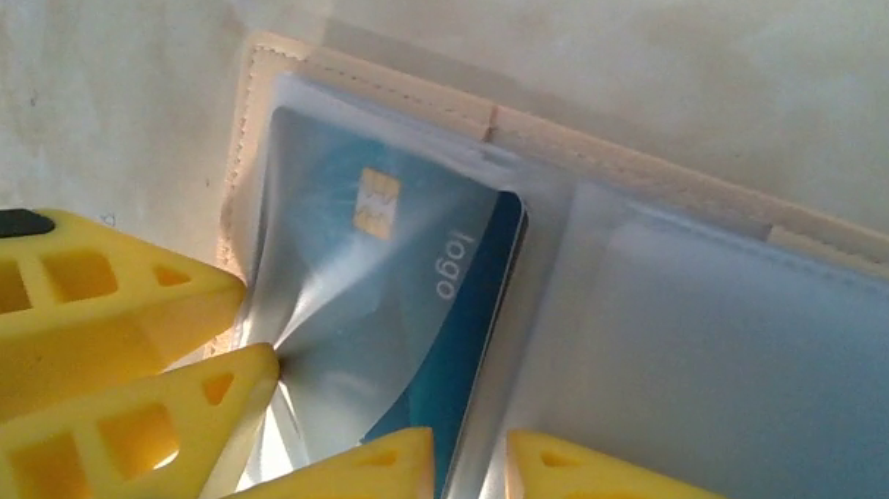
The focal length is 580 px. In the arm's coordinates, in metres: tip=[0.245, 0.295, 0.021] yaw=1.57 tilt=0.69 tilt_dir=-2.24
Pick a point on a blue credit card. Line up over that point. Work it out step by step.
Blue credit card: pixel (399, 245)
Where the gripper would land: (491, 445)
Gap right in the image ≈ -0.015 m
Gap up in the image ≈ 0.035 m
Image right, in the arm's axes = (cos(yaw), sin(yaw)) = (cos(1.57), sin(1.57)) = (0.001, 1.000)
Image up, in the arm's axes = (-sin(yaw), cos(yaw)) = (-1.000, 0.001)
Move = gap right · image right + gap up · image up = -0.015 · (0.001, 1.000) + 0.035 · (-1.000, 0.001) = (-0.035, -0.015) m
Goal = tip + move = (0.245, 0.295) + (-0.035, -0.015) = (0.210, 0.280) m
Distance to move = √((-0.035)² + (-0.015)²) = 0.038 m
Already lined up (within 0.02 m)? 0.038 ≥ 0.02, so no
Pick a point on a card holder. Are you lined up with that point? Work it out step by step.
Card holder: pixel (721, 335)
Where the gripper would land: (491, 445)
Gap right in the image ≈ 0.035 m
Gap up in the image ≈ 0.022 m
Image right, in the arm's axes = (cos(yaw), sin(yaw)) = (cos(1.57), sin(1.57)) = (0.001, 1.000)
Image up, in the arm's axes = (-sin(yaw), cos(yaw)) = (-1.000, 0.001)
Move = gap right · image right + gap up · image up = 0.035 · (0.001, 1.000) + 0.022 · (-1.000, 0.001) = (-0.022, 0.035) m
Goal = tip + move = (0.245, 0.295) + (-0.022, 0.035) = (0.223, 0.330) m
Distance to move = √((-0.022)² + 0.035²) = 0.041 m
Lined up (within 0.02 m)? 0.041 ≥ 0.02, so no
